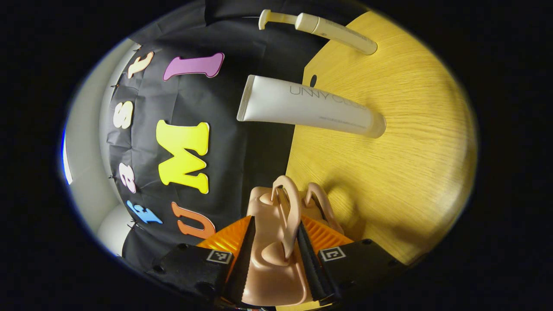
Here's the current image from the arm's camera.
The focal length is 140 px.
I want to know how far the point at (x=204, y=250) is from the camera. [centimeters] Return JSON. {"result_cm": 6.0}
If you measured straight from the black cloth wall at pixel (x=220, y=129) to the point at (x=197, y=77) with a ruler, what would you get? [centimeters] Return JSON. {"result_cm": 28.9}
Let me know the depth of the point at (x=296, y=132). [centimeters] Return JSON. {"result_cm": 51.4}
